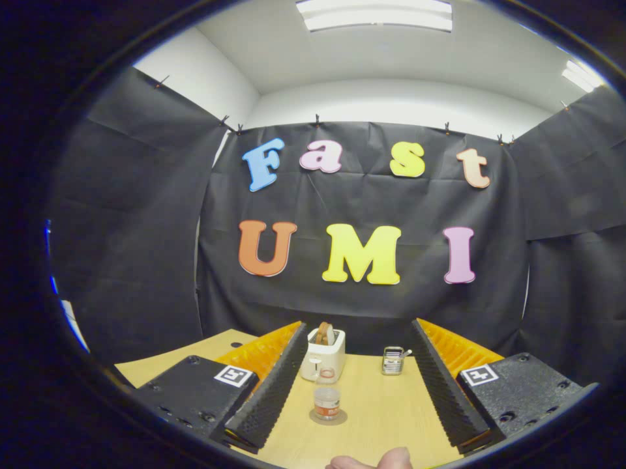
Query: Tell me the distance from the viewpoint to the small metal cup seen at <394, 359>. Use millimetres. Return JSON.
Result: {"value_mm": 602}
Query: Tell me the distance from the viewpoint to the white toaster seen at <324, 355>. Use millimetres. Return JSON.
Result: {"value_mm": 544}
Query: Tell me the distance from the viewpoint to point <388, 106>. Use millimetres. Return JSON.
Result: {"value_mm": 1264}
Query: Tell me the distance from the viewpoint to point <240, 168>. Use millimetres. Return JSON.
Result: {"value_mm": 1333}
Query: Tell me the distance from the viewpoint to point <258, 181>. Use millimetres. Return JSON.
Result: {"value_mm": 1250}
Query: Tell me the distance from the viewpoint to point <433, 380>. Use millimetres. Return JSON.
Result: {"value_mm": 73}
